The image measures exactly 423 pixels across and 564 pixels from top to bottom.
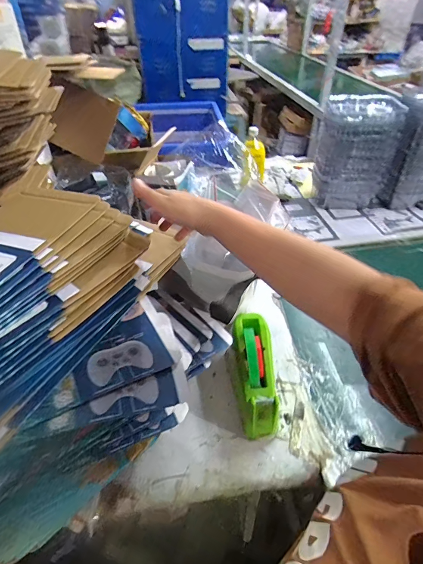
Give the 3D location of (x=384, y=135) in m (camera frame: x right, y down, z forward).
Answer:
(0.478, -0.404, 0.907)

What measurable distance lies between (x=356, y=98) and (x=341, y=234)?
14.99 inches

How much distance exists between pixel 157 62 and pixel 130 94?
34.4cm

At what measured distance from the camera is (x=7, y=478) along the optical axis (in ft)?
1.141

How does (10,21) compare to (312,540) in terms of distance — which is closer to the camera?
(312,540)

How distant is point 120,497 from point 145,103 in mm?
2309

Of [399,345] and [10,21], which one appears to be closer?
[399,345]

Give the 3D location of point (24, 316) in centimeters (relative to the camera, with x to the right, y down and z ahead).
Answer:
(-19.4, 3.6, 34.1)

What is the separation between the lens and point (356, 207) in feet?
3.558

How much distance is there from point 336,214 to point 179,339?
31.29 inches

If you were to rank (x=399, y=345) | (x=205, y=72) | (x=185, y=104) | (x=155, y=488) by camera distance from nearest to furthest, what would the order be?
(x=399, y=345), (x=155, y=488), (x=185, y=104), (x=205, y=72)

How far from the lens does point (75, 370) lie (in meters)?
0.384

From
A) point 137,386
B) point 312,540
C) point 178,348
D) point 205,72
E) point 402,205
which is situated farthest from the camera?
point 205,72

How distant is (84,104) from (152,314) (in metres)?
0.672

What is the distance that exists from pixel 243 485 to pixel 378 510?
0.330 metres

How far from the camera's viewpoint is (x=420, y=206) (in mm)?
1070

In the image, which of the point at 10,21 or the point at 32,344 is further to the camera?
the point at 10,21

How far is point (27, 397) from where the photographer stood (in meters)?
0.344

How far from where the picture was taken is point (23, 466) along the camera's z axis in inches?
13.90

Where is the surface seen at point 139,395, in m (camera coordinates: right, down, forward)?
(-0.083, 0.131, 0.379)

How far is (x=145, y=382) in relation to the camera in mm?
391

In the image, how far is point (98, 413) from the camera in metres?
0.361

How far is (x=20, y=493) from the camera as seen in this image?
372 millimetres
